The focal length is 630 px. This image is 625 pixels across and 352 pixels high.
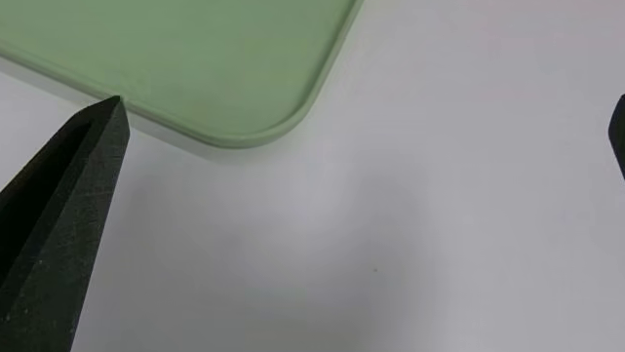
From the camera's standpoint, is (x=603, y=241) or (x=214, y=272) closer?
(x=214, y=272)

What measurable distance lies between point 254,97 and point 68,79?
0.078m

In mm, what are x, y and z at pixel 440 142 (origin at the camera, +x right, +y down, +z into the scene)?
(54, -14, 270)

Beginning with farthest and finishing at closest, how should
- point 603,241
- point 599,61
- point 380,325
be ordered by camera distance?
point 599,61 → point 603,241 → point 380,325

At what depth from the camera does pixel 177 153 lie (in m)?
0.256

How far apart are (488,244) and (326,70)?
9.9 cm

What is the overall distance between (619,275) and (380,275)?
97 mm

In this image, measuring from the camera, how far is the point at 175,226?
0.244 metres

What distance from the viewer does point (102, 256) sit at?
237 mm

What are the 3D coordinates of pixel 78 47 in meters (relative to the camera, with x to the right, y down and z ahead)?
(-0.101, -0.056, 0.270)

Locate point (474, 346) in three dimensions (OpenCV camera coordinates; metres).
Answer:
(0.060, 0.063, 0.237)

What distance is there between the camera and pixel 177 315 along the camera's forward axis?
23.1 cm

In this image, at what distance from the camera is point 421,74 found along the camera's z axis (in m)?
0.283

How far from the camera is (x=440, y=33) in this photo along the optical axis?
294 mm

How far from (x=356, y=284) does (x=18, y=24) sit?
7.19 inches

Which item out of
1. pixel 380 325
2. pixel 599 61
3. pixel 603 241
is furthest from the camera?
pixel 599 61

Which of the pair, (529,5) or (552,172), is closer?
(552,172)

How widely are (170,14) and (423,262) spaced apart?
155mm

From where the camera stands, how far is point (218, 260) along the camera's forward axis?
0.790 feet

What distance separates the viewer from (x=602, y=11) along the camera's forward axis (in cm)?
31.0

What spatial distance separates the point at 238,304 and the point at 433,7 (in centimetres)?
16.7

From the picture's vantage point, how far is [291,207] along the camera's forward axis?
0.252 meters
